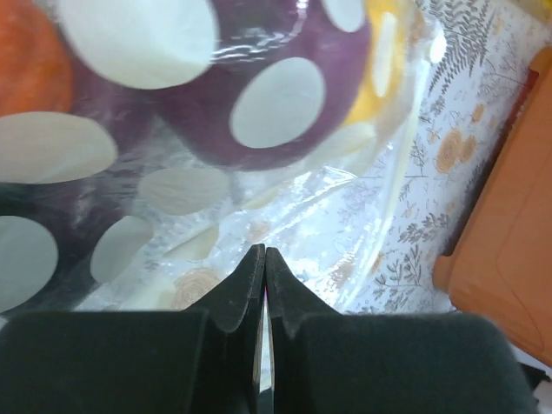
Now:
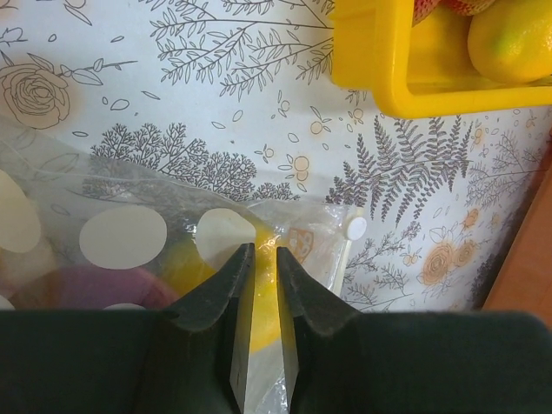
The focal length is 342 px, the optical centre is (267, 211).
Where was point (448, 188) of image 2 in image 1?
[469, 72]
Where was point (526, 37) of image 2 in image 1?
out of view
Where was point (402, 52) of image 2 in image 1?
out of view
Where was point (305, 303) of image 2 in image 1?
on the gripper
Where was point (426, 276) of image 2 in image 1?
[439, 161]
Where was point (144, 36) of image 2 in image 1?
out of view
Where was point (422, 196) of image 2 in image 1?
[451, 71]
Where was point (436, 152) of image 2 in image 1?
[467, 28]
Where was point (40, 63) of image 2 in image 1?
out of view
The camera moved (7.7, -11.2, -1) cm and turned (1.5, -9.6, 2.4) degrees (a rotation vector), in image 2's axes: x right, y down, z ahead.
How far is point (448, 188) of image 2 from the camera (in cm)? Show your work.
Match in image 1: (469, 72)
Lens distortion: small
Without the rotation = (469, 72) rotated by (-1.5, 9.6, -2.4) degrees = (546, 55)
Disparity in y = 55 - 188 = -133 px
Pixels from centre = 55 - 211 = -156 px
Depth = (focal length * move down - pixels from centre * move ahead) / disparity = (342 * (-11.2) - (-156) * (-1)) / (-133) = (-3830.4 - 156) / (-133) = -3986.4 / (-133) = 30.0 cm
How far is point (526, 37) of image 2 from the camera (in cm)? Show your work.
Match in image 1: out of view, so can't triangulate
Estimated depth ≈ 19.8 cm
